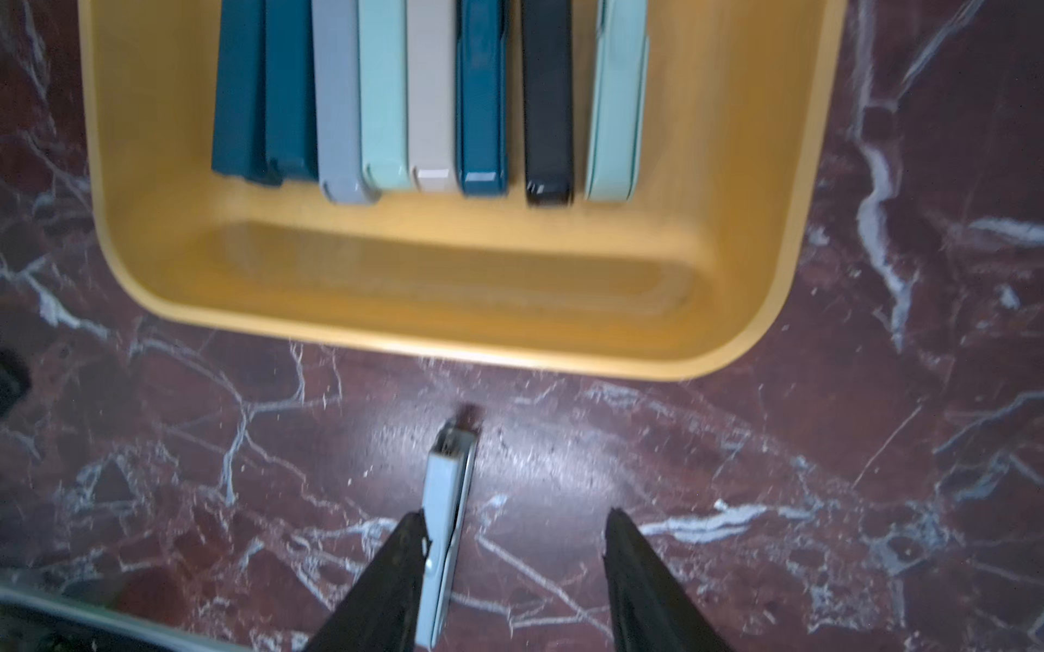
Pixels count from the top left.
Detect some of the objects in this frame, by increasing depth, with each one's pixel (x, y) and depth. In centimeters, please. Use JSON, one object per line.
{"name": "light blue stapler", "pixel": [622, 48], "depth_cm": 18.5}
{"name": "dark blue stapler", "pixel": [483, 169], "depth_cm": 20.1}
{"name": "light blue stapler", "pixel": [335, 31], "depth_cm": 20.3}
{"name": "dark blue stapler", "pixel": [291, 141], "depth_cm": 21.5}
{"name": "dark blue stapler", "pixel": [238, 148], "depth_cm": 21.9}
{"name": "yellow plastic bin", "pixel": [679, 280], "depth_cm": 22.6}

